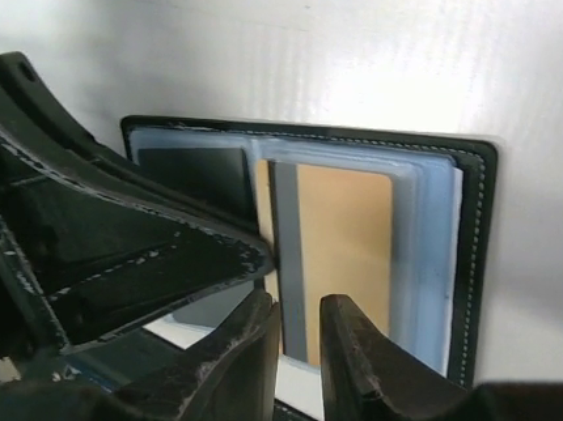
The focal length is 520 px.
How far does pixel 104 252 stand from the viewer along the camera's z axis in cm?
18.7

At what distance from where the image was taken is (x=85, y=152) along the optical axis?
0.617 ft

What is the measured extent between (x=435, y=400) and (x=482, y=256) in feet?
0.353

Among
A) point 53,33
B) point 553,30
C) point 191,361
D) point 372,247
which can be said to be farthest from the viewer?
point 53,33

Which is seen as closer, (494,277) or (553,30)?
(553,30)

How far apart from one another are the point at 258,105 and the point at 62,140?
2.76 inches

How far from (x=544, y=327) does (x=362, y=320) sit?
87mm

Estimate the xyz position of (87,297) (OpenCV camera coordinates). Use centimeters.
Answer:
(-7.0, 3.2, 18.8)

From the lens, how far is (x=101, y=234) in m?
0.185

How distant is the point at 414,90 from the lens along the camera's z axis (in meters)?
0.161

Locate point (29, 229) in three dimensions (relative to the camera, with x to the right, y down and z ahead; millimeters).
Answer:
(-84, 6, 175)

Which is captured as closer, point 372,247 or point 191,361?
point 191,361

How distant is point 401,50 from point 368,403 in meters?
0.123

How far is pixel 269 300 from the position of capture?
0.129 m

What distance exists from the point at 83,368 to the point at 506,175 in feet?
0.964

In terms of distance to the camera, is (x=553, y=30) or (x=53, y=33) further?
(x=53, y=33)

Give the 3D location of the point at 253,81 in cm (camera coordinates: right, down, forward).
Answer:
(-1.0, -4.7, 19.3)

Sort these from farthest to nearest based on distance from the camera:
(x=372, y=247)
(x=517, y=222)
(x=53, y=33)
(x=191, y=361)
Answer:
(x=53, y=33) → (x=372, y=247) → (x=517, y=222) → (x=191, y=361)

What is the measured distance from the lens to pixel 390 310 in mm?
183

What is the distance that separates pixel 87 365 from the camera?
1.098 feet

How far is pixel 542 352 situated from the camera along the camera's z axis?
16.5 centimetres

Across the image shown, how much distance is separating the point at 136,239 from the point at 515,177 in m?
0.130

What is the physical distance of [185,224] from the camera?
0.189 meters
